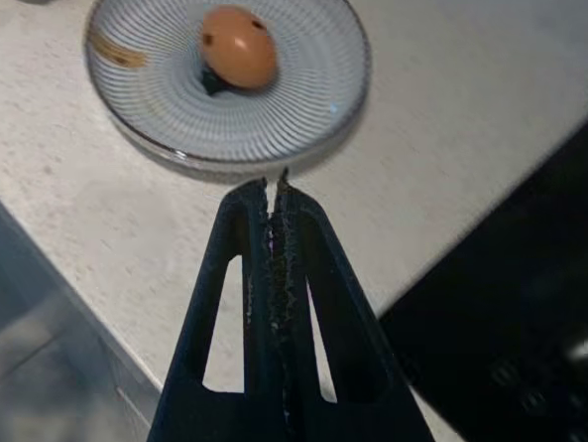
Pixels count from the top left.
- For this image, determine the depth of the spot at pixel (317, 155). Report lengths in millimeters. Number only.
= 424
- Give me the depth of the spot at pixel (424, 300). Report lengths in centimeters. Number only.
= 38.3
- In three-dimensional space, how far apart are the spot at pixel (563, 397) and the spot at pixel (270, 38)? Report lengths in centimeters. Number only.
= 27.0
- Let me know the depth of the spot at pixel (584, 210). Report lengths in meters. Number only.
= 0.433
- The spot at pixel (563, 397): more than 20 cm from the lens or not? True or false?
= True
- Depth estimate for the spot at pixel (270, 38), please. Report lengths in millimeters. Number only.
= 410
